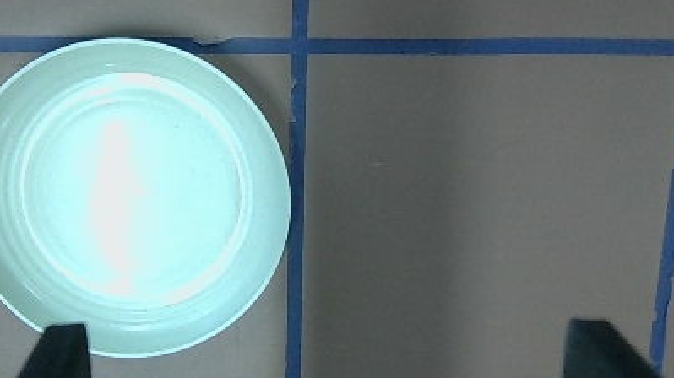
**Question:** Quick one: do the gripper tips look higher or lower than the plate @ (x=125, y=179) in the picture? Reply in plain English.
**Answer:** In the picture, the gripper tips appear lower than the plate @ (x=125, y=179).

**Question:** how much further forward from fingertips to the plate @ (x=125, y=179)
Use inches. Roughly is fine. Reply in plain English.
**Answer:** Projected onto the approach axis, the distance from the fingertips to the plate @ (x=125, y=179) comes to 13 in.

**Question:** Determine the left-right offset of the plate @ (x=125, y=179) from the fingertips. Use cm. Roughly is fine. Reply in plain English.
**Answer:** To line the gripper up with the plate @ (x=125, y=179), it needs to move 11 cm left.

